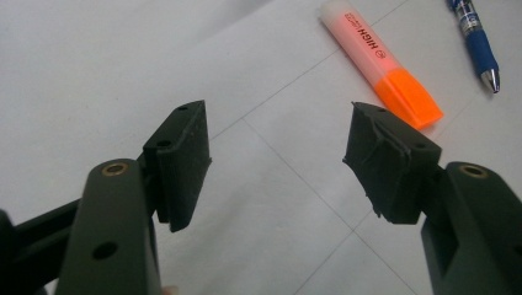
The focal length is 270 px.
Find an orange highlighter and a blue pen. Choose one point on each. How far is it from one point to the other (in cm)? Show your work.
Orange highlighter: at (378, 59), depth ≈ 17.9 cm
Blue pen: at (478, 42), depth ≈ 19.7 cm
Difference in the image plane ≈ 8.4 cm
Depth difference = 19.7 - 17.9 = 1.8 cm
Distance = √(difference in the image plane² + depth difference²) = √(8.4² + 1.8²) = 8.6 cm
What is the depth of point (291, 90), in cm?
18.1
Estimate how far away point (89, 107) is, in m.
0.17
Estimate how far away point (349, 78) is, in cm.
18.8
